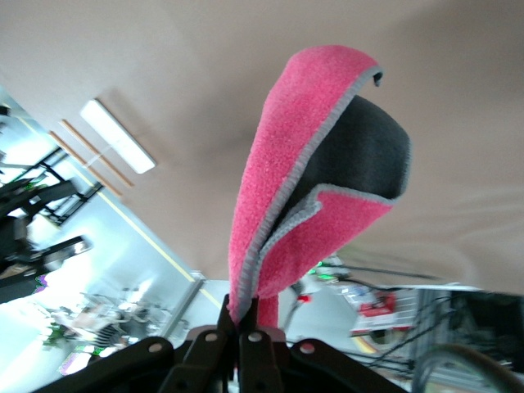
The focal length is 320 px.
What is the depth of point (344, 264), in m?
0.905
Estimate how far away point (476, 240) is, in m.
0.646
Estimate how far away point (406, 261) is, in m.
0.785
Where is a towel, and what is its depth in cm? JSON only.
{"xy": [326, 171], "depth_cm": 18.3}
